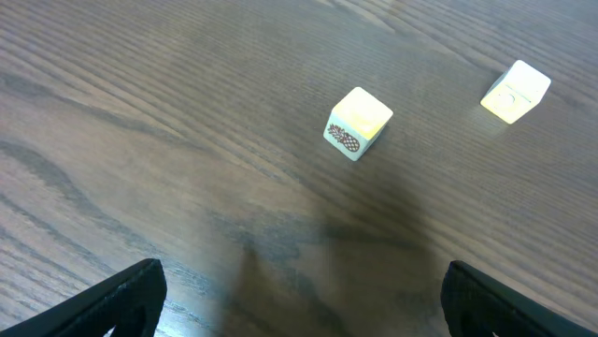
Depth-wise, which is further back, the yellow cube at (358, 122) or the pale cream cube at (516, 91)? pale cream cube
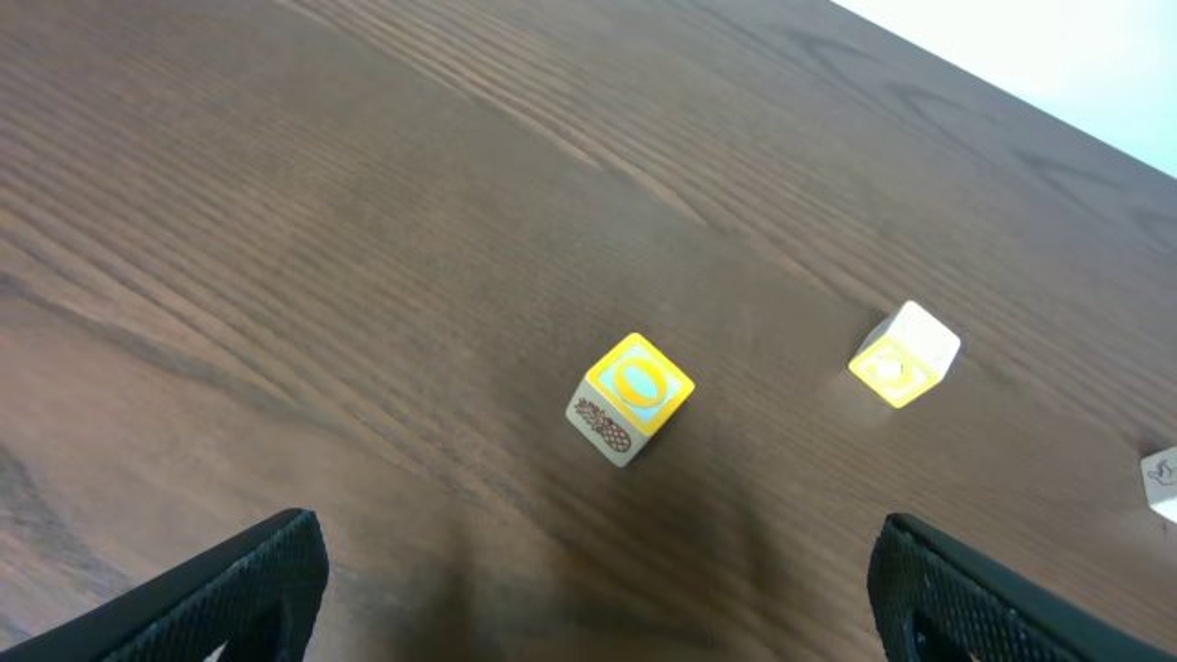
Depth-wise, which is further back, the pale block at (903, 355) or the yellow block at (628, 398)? pale block
